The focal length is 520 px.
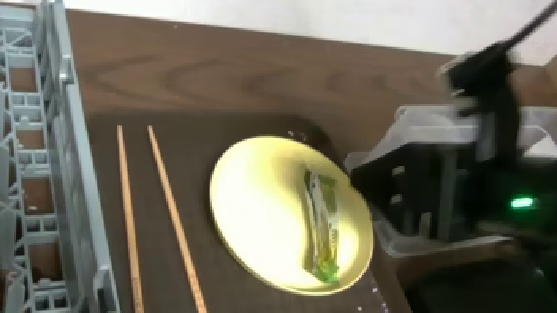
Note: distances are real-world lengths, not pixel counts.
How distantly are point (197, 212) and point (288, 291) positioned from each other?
0.116m

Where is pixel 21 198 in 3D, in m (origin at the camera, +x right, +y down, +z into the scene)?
(-0.212, 0.034, 0.402)

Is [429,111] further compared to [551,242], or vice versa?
[429,111]

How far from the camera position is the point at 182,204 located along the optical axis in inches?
19.23

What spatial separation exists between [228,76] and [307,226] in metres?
0.216

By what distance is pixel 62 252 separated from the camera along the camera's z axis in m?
0.393

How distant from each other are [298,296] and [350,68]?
38.8cm

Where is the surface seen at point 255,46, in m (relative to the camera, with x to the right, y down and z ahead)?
(-0.033, -0.144, 0.697)

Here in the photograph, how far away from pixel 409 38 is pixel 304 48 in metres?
0.197

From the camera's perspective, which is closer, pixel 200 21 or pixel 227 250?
pixel 227 250

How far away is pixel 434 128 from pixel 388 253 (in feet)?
0.534

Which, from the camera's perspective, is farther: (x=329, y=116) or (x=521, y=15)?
(x=521, y=15)

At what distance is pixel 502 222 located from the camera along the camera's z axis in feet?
1.115

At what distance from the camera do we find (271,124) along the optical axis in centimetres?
61.5

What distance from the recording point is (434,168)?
34.8 centimetres

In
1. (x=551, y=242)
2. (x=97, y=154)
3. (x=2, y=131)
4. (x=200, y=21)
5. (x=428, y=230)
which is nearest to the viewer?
(x=551, y=242)

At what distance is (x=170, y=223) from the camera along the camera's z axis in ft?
1.537

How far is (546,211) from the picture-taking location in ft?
1.052

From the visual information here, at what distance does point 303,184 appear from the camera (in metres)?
0.575

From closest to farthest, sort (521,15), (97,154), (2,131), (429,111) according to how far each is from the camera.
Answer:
(2,131) → (97,154) → (429,111) → (521,15)

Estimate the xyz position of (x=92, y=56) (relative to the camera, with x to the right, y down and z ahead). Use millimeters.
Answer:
(-205, -110, 557)

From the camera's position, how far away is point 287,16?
2.361 feet

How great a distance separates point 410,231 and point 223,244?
0.621ft
